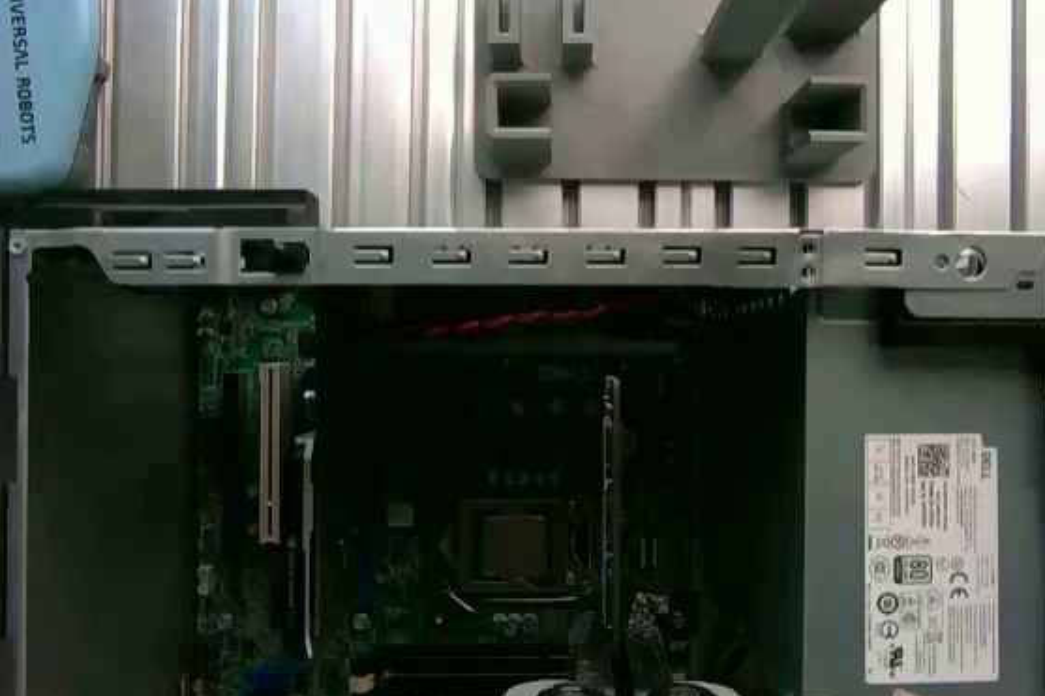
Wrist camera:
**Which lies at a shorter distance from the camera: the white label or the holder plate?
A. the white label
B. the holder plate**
A

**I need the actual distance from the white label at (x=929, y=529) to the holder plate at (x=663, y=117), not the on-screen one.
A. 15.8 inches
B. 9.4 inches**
B

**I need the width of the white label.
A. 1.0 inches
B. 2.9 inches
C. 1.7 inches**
C

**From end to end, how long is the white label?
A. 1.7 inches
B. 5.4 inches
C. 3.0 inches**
C

